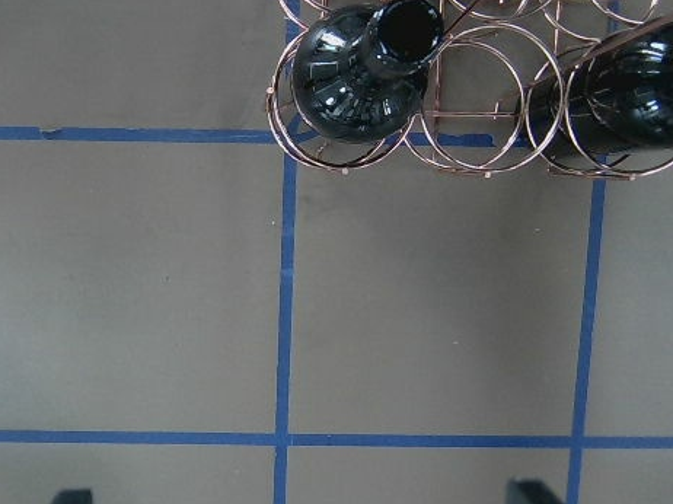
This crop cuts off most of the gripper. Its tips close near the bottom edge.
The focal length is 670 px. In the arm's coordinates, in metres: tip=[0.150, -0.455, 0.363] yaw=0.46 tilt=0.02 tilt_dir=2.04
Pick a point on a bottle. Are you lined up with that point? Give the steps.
Bottle: pixel (392, 57)
Going straight down, the gripper lands at: (262, 292)
Offset right in the picture: about 0.046 m
Offset up in the picture: about 0.124 m
Picture right, in the arm's axes = (cos(yaw), sin(yaw)) = (cos(0.46), sin(0.46)) = (0.896, 0.444)
Picture up, in the arm's axes = (-sin(yaw), cos(yaw)) = (-0.444, 0.896)
Move = offset right * picture right + offset up * picture up = 0.046 * (0.896, 0.444) + 0.124 * (-0.444, 0.896) = (-0.014, 0.132) m
New position = tip + move = (0.150, -0.455) + (-0.014, 0.132) = (0.136, -0.323) m
Distance to move = sqrt((-0.014)^2 + 0.132^2) = 0.133 m
Lined up (within 0.02 m)? 0.133 >= 0.02, so no
